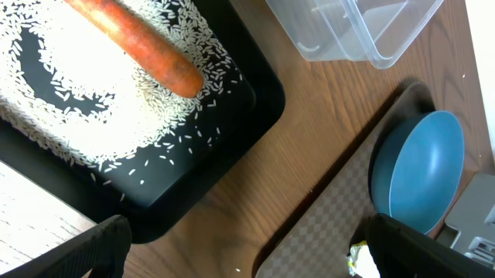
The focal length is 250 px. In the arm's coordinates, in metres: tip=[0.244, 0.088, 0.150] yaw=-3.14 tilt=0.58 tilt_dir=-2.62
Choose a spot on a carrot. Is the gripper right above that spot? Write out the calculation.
Carrot: pixel (155, 54)
Spot straight below the gripper: (164, 148)
Gap right in the image ≈ -0.008 m
Gap up in the image ≈ 0.079 m
Image right, in the arm's axes = (cos(yaw), sin(yaw)) = (cos(-3.14), sin(-3.14)) = (-1.000, -0.002)
Image up, in the arm's axes = (-sin(yaw), cos(yaw)) = (0.002, -1.000)
Move = gap right × image right + gap up × image up = -0.008 × (-1.000, -0.002) + 0.079 × (0.002, -1.000) = (0.008, -0.079) m
New position = tip + move = (0.244, 0.088) + (0.008, -0.079) = (0.252, 0.009) m
Distance to move = √(0.008² + (-0.079)²) = 0.079 m
Lined up (within 0.02 m)? 0.079 ≥ 0.02, so no
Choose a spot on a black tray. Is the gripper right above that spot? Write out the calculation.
Black tray: pixel (158, 201)
Spot straight below the gripper: (164, 148)
Gap right in the image ≈ -0.007 m
Gap up in the image ≈ -0.049 m
Image right, in the arm's axes = (cos(yaw), sin(yaw)) = (cos(-3.14), sin(-3.14)) = (-1.000, -0.002)
Image up, in the arm's axes = (-sin(yaw), cos(yaw)) = (0.002, -1.000)
Move = gap right × image right + gap up × image up = -0.007 × (-1.000, -0.002) + (-0.049) × (0.002, -1.000) = (0.007, 0.049) m
New position = tip + move = (0.244, 0.088) + (0.007, 0.049) = (0.251, 0.137) m
Distance to move = √(0.007² + 0.049²) = 0.049 m
Lined up (within 0.02 m)? 0.049 ≥ 0.02, so no
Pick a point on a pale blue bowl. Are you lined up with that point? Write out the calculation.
Pale blue bowl: pixel (420, 157)
Spot straight below the gripper: (164, 148)
Gap right in the image ≈ 0.415 m
Gap up in the image ≈ -0.053 m
Image right, in the arm's axes = (cos(yaw), sin(yaw)) = (cos(-3.14), sin(-3.14)) = (-1.000, -0.002)
Image up, in the arm's axes = (-sin(yaw), cos(yaw)) = (0.002, -1.000)
Move = gap right × image right + gap up × image up = 0.415 × (-1.000, -0.002) + (-0.053) × (0.002, -1.000) = (-0.415, 0.052) m
New position = tip + move = (0.244, 0.088) + (-0.415, 0.052) = (-0.171, 0.140) m
Distance to move = √((-0.415)² + 0.052²) = 0.418 m
Lined up (within 0.02 m)? 0.418 ≥ 0.02, so no
